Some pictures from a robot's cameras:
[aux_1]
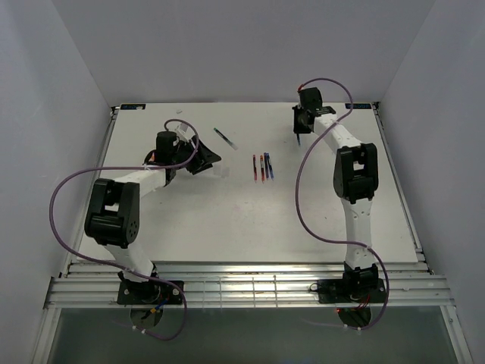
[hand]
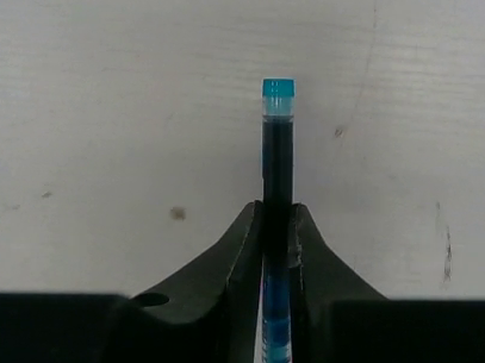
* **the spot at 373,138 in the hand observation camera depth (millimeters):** 180
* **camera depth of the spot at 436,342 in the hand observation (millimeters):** 32
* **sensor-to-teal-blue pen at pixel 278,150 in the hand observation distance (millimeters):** 141
